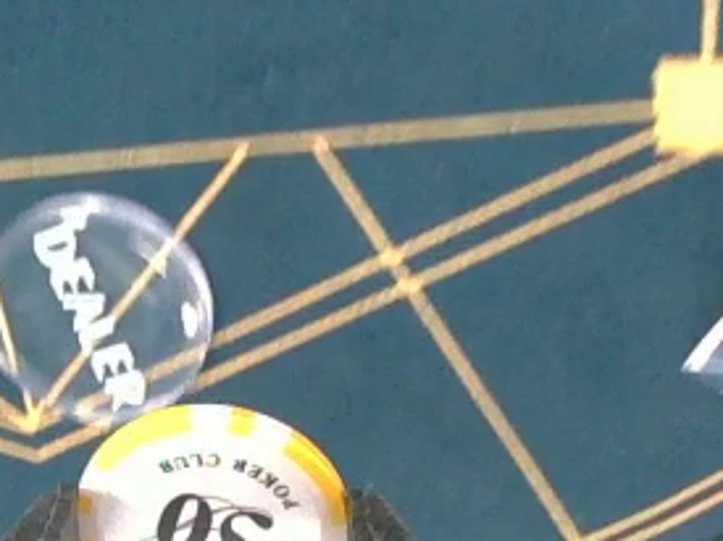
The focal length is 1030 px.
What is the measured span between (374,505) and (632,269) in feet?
0.320

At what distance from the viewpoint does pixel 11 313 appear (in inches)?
8.62

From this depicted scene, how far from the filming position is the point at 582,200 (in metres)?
0.206

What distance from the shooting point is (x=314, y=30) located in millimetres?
196

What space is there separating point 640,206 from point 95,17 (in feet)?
0.361

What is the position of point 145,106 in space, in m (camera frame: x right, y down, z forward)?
(-0.042, -0.032, 0.203)

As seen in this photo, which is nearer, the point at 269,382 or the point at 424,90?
the point at 424,90

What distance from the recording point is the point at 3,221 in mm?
214

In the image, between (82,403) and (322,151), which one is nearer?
(322,151)

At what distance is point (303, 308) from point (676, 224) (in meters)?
0.075

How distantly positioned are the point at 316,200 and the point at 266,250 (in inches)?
0.59

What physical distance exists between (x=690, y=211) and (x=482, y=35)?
5.3 centimetres

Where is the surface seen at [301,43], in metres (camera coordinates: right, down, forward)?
(-0.012, -0.042, 0.197)

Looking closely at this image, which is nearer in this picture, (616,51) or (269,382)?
(616,51)

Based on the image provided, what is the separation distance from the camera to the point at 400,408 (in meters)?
0.225

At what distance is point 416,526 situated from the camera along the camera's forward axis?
23.7 cm

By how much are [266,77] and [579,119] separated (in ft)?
0.194

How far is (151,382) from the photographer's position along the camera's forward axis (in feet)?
0.732

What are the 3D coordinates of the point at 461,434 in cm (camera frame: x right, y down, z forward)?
(2.2, 3.6, 22.7)

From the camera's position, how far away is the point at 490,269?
8.35 inches

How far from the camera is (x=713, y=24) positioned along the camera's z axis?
0.634 feet
